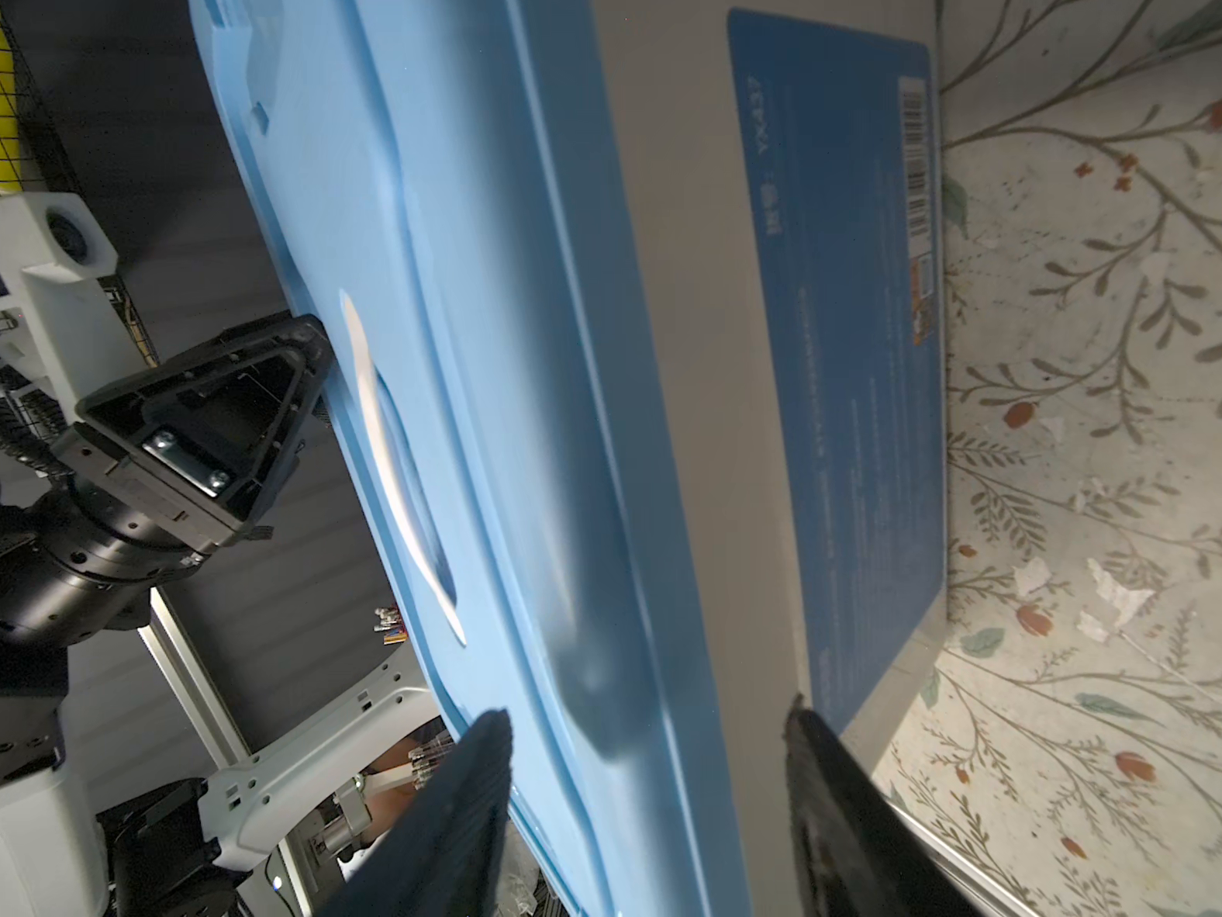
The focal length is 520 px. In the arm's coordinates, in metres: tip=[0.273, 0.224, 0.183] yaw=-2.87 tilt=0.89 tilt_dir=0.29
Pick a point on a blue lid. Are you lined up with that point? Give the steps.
Blue lid: pixel (414, 107)
Where the gripper would land if lowered straight down: (642, 738)
Gap right in the picture ≈ -0.034 m
Gap up in the picture ≈ 0.094 m
Picture right, in the arm's axes = (cos(yaw), sin(yaw)) = (cos(-2.87), sin(-2.87)) = (-0.963, -0.268)
Picture up, in the arm's axes = (-sin(yaw), cos(yaw)) = (0.268, -0.963)
Move = gap right × picture right + gap up × picture up = -0.034 × (-0.963, -0.268) + 0.094 × (0.268, -0.963) = (0.058, -0.081) m
New position = tip + move = (0.273, 0.224) + (0.058, -0.081) = (0.331, 0.143) m
Length of the move = √(0.058² + (-0.081)²) = 0.100 m
Lined up (within 0.02 m)? 0.100 ≥ 0.02, so no
